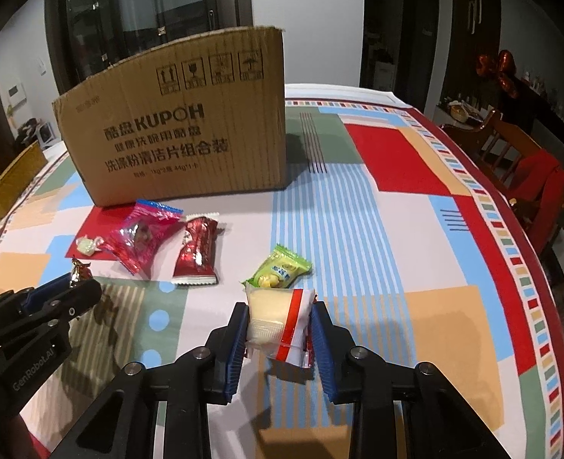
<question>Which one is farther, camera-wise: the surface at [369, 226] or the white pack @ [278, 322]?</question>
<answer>The surface at [369, 226].</answer>
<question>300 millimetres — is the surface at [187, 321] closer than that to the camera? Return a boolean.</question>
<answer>True</answer>
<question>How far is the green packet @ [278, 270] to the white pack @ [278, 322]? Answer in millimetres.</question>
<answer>About 53 millimetres.</answer>
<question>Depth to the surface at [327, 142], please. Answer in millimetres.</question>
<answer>Its depth is about 301 millimetres.</answer>
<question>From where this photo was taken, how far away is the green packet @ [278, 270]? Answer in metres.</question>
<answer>Maybe 0.153 metres.</answer>
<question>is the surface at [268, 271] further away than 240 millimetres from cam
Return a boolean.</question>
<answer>False</answer>
